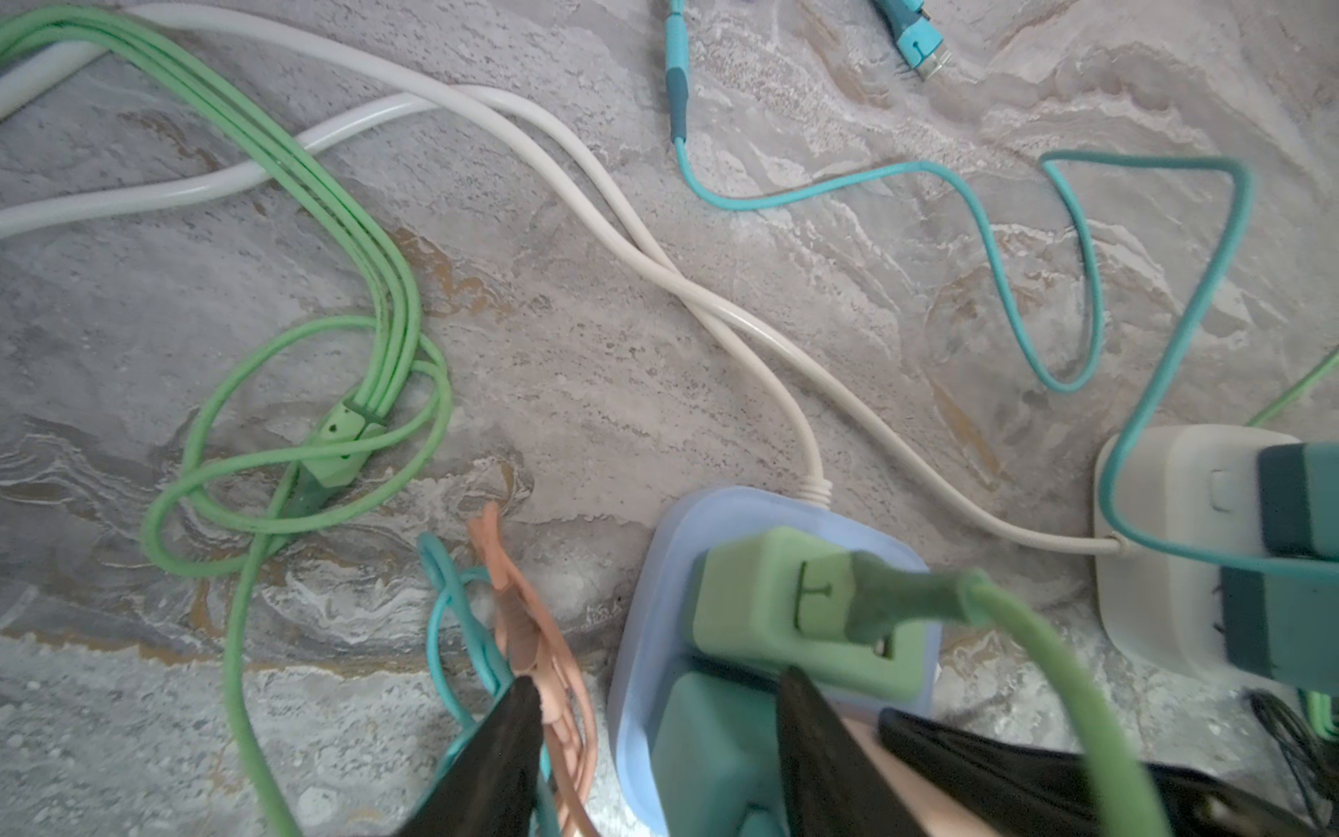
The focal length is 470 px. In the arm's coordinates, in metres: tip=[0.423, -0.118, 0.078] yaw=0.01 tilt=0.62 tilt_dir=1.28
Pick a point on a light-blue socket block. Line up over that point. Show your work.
Light-blue socket block: pixel (637, 653)
Where the gripper would land: (627, 649)
Gap right in the image ~ 0.002 m
Gap up in the image ~ -0.001 m
Image right, in the arm's axes = (cos(yaw), sin(yaw)) = (cos(0.01), sin(0.01)) = (1.000, 0.010)
Image up, in the arm's axes = (-sin(yaw), cos(yaw)) = (-0.010, 1.000)
Move = gap right * image right + gap up * image up = 0.002 * (1.000, 0.010) + (-0.001) * (-0.010, 1.000) = (0.002, -0.001) m
Target = tip + move = (0.423, -0.118) + (0.002, -0.001) = (0.425, -0.119) m
Length of the move = sqrt(0.002**2 + (-0.001)**2) = 0.002 m
Lined up to begin with (within 0.02 m)? 0.002 < 0.02, so yes
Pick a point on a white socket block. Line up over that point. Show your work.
White socket block: pixel (1165, 603)
Where the gripper would land: (627, 649)
Gap right in the image ~ 0.214 m
Gap up in the image ~ -0.002 m
Image right, in the arm's axes = (cos(yaw), sin(yaw)) = (cos(0.01), sin(0.01)) = (1.000, 0.010)
Image up, in the arm's axes = (-sin(yaw), cos(yaw)) = (-0.010, 1.000)
Move = gap right * image right + gap up * image up = 0.214 * (1.000, 0.010) + (-0.002) * (-0.010, 1.000) = (0.214, 0.000) m
Target = tip + move = (0.423, -0.118) + (0.214, 0.000) = (0.637, -0.118) m
Length of the move = sqrt(0.214**2 + 0.000**2) = 0.214 m
Lined up to begin with (within 0.02 m)? 0.214 >= 0.02, so no
